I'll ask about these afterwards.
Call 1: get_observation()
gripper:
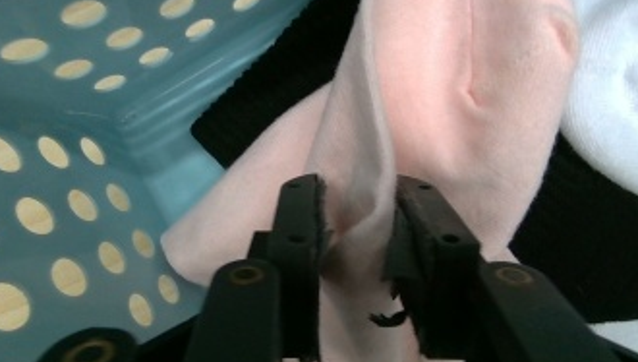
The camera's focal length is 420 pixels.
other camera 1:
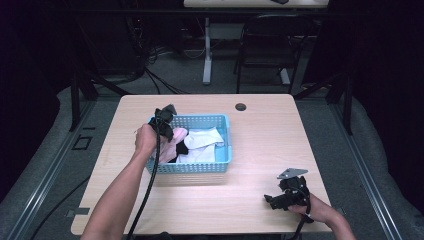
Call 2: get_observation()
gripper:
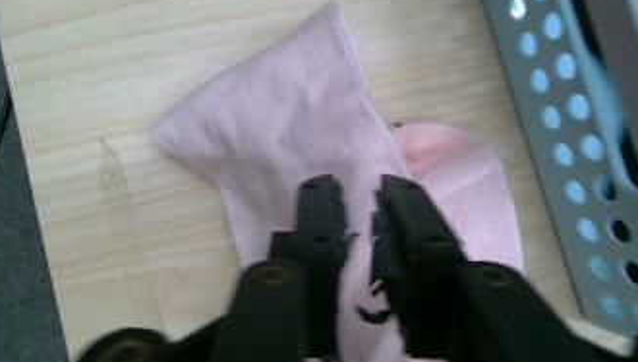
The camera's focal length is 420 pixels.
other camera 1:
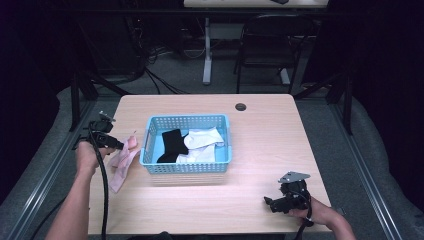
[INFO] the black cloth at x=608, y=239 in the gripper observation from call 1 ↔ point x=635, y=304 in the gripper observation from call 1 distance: 0.019 m
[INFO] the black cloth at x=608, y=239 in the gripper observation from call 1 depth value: 0.110 m
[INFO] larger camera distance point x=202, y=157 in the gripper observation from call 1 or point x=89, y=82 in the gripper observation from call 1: point x=202, y=157 in the gripper observation from call 1
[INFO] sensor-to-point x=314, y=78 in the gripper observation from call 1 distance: 0.124 m
